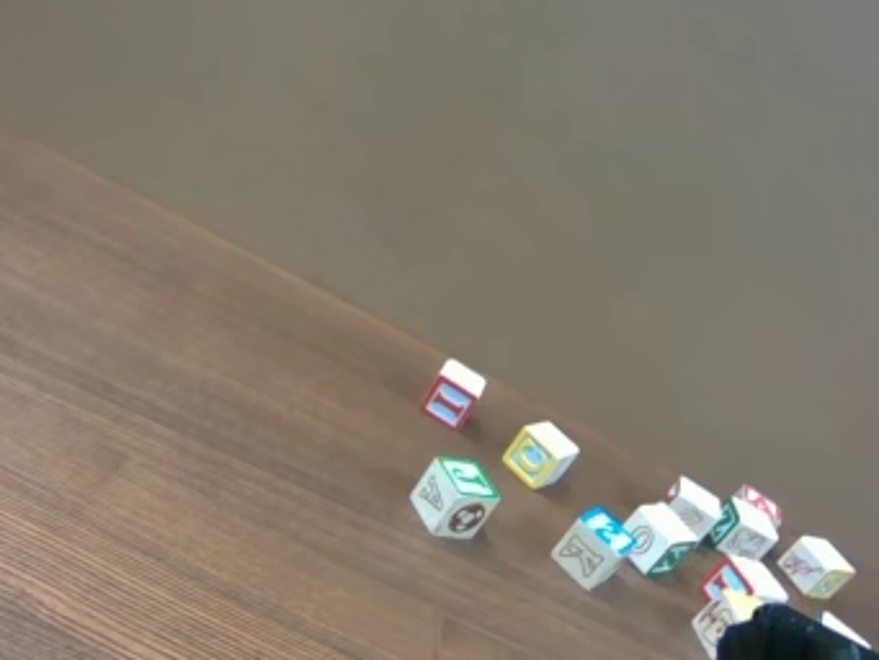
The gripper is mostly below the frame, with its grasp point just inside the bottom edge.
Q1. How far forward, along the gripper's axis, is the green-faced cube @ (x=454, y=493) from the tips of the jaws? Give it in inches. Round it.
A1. around 11 inches

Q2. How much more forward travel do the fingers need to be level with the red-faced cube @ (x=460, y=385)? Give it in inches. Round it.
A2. around 16 inches

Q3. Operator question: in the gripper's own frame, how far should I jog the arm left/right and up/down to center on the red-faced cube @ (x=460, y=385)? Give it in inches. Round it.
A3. 3 inches to the right, 7 inches down

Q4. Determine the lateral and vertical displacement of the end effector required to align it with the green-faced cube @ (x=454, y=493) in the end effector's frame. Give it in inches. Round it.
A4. 2 inches to the right, 7 inches down

